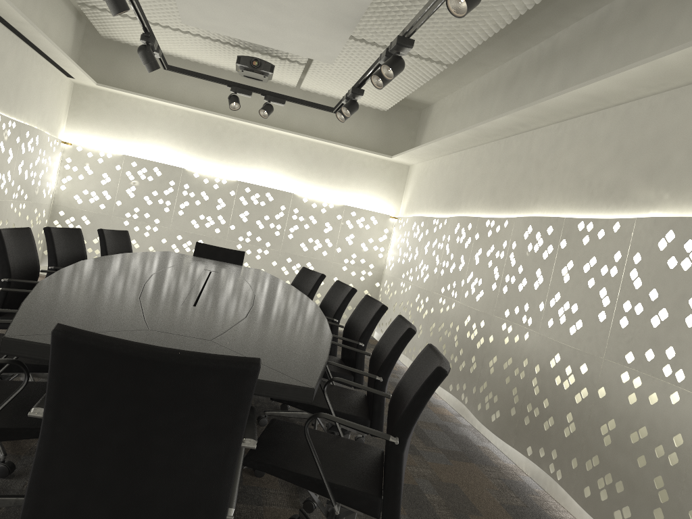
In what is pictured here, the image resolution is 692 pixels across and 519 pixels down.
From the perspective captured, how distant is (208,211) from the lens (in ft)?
21.0

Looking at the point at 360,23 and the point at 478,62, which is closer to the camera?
the point at 360,23

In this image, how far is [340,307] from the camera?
3681 mm

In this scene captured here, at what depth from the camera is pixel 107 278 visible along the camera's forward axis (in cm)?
257

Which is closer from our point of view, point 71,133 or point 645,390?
point 645,390

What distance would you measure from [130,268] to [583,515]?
2483 millimetres

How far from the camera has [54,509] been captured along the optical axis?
1.22m

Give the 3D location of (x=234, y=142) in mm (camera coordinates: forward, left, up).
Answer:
(6549, 1215, 1274)

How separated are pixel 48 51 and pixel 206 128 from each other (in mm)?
1853

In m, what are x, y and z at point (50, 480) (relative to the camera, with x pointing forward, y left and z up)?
(1.23, 0.60, -0.45)

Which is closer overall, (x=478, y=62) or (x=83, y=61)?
(x=478, y=62)

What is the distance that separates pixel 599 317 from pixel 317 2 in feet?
6.81

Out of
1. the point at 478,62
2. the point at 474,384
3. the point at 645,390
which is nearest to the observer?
the point at 645,390

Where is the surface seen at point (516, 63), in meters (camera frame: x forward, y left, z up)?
(4.53, -1.29, 1.48)

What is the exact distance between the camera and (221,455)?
1296mm

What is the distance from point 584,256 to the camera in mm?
3034

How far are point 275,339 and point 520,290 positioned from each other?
2.17m

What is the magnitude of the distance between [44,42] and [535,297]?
4.05m

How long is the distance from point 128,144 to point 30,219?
1.31 m

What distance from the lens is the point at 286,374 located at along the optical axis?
1575 mm

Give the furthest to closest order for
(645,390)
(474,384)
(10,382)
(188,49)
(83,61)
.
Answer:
(83,61)
(188,49)
(474,384)
(645,390)
(10,382)

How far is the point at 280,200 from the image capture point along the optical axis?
21.4ft

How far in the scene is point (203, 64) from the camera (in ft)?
21.1
